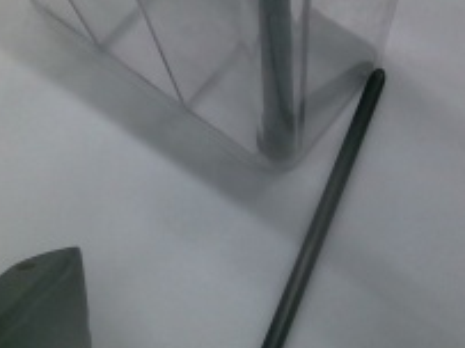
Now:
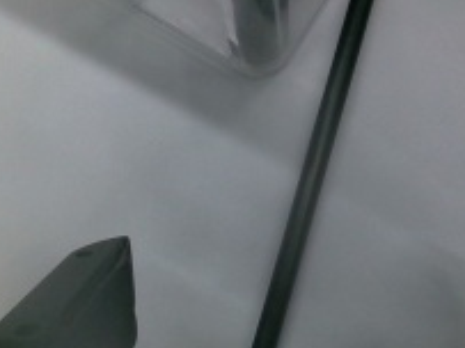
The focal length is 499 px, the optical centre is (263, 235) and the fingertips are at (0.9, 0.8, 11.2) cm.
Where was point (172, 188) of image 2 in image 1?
[195, 249]
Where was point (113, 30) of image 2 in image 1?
[167, 127]
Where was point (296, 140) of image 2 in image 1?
[301, 221]
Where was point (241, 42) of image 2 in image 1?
[266, 139]
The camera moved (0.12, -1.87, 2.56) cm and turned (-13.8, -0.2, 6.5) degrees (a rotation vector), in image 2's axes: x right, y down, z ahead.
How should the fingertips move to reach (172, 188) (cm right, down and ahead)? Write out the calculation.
Match in image 1: (195, 249)
Lens distortion: small
With the camera's turn undone = (195, 249) rotated by (13.8, 0.2, -6.5) degrees = (191, 135)
Shift in y = 135 − 188 = -53 px
Pixels from centre = 135 − 235 = -100 px
Depth = (focal length × move down − pixels from centre × move ahead) / shift = (499 × (-1.87) − (-100) × 2.56) / (-53) = (-933.13 − (-256)) / (-53) = -677.13 / (-53) = 12.8 cm
Right of the camera = (x − centre x) × depth / focal length = (172 − 263) × 12.8 / 499 = -2.3 cm
Down from the camera = (y − centre y) × depth / focal length = (188 − 235) × 12.8 / 499 = -1.2 cm
Offset = (right, down, depth) − fingertips = (-2.3, -1.2, 12.8) − (0.9, 0.8, 11.2) = (-3.2, -2.0, 1.6) cm
Between the fingers? no
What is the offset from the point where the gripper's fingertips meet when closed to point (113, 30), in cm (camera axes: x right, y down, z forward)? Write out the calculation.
Match in image 1: (167, 127)
Lens distortion: small
With the camera's turn undone = (167, 127) rotated by (13.8, 0.2, -6.5) degrees = (141, 5)
Shift in x = 141 − 113 = 28 px
Pixels from centre = 141 − 263 = -122 px
Depth = (focal length × move right − pixels from centre × move ahead) / shift = (499 × 0.12 − (-122) × 2.56) / 28 = (59.88 − (-312.32)) / 28 = 372.2 / 28 = 13.3 cm
Right of the camera = (x − centre x) × depth / focal length = (113 − 263) × 13.3 / 499 = -4.0 cm
Down from the camera = (y − centre y) × depth / focal length = (30 − 235) × 13.3 / 499 = -5.5 cm
Offset = (right, down, depth) − fingertips = (-4.0, -5.5, 13.3) − (0.9, 0.8, 11.2) = (-4.9, -6.3, 2.1) cm
Between the fingers? no
